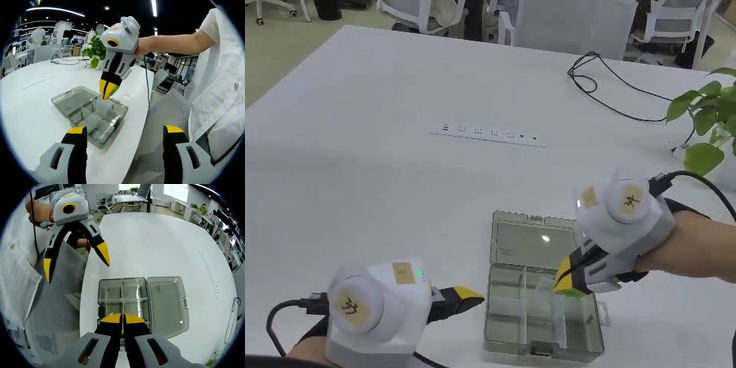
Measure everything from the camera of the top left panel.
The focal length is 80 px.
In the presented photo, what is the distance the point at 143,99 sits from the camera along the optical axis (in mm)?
467

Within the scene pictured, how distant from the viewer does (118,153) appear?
0.17 m

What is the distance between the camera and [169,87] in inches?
114.06

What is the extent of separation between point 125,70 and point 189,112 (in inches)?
8.62

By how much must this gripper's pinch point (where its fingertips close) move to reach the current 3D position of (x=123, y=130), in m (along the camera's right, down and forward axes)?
(-0.007, 0.067, 0.123)

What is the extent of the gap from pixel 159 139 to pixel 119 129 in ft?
0.43

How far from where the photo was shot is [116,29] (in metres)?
0.12

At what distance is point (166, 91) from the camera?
3.01 metres

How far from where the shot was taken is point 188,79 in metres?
2.13

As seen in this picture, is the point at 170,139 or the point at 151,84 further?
the point at 151,84

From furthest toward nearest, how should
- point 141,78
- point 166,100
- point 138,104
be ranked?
point 141,78 > point 138,104 > point 166,100

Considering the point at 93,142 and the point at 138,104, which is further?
the point at 138,104

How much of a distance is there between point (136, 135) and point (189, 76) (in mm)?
2956

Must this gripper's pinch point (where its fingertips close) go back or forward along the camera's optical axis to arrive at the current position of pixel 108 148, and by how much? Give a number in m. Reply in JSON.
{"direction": "forward", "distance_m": 0.053}

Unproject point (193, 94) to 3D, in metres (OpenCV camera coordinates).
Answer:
(1.936, 0.088, 1.656)

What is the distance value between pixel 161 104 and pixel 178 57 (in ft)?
21.46

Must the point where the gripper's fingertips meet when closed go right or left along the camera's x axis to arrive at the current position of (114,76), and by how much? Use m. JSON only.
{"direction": "left", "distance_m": 0.026}

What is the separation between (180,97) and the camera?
0.26 m

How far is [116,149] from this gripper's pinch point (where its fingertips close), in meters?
0.11

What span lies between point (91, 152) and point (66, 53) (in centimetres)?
312.9

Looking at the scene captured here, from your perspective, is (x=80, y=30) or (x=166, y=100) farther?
(x=80, y=30)

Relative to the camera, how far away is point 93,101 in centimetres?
26.4

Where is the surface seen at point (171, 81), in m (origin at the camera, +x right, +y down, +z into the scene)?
(1.840, -0.416, 2.761)

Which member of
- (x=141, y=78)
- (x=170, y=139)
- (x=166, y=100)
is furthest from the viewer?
(x=141, y=78)

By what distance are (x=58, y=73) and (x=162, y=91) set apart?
3336mm

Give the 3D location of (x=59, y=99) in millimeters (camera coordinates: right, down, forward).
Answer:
(-233, 27, 223)

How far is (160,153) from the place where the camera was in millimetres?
140
